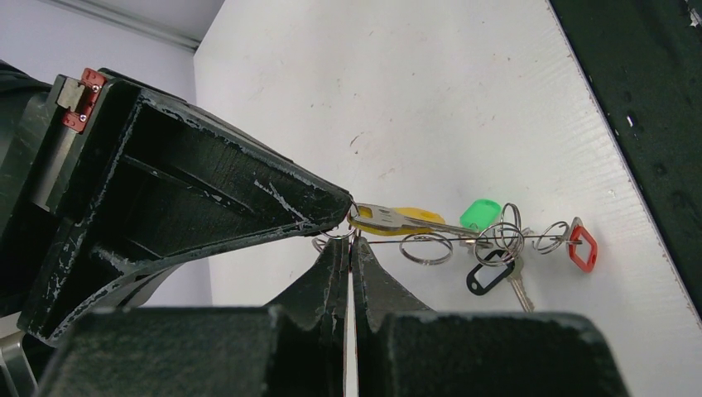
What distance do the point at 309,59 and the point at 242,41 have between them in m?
0.243

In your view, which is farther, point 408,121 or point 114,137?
point 408,121

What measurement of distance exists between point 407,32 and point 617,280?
0.312 metres

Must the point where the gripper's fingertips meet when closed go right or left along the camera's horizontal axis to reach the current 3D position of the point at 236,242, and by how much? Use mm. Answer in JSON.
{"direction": "left", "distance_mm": 47}

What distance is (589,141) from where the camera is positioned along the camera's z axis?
26.0 centimetres

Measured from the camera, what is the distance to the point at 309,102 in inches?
20.84

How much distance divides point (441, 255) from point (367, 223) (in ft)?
0.716

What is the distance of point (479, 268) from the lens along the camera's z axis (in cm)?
31.6

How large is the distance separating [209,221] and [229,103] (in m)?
0.643

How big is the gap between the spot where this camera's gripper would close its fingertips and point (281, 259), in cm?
43.1

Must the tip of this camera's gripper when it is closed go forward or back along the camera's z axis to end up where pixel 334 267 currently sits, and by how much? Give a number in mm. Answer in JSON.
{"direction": "back", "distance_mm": 43}

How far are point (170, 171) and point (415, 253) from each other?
275 mm

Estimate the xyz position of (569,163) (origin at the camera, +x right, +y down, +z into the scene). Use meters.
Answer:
(0.161, -0.029, 0.269)

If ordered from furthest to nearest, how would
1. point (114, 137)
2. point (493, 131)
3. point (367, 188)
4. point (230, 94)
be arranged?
point (230, 94) → point (367, 188) → point (493, 131) → point (114, 137)

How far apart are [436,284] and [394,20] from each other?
0.301 metres

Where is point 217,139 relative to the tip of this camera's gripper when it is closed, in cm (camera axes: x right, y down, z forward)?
(-5.2, -4.2, -1.1)

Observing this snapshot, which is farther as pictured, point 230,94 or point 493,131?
point 230,94

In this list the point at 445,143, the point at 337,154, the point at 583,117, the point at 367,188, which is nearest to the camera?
the point at 583,117

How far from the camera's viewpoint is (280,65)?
59.2cm

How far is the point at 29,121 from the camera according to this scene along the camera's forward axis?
0.420ft

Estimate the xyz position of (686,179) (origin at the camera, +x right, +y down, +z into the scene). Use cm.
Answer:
(20.4, -1.3, 21.9)

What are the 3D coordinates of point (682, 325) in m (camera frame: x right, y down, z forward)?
(0.199, 0.076, 0.216)

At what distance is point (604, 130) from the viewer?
0.253 meters

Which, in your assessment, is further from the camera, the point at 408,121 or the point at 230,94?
the point at 230,94

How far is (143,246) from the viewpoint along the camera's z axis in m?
0.149

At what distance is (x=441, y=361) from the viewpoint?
0.031 metres

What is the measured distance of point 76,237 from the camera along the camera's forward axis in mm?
136
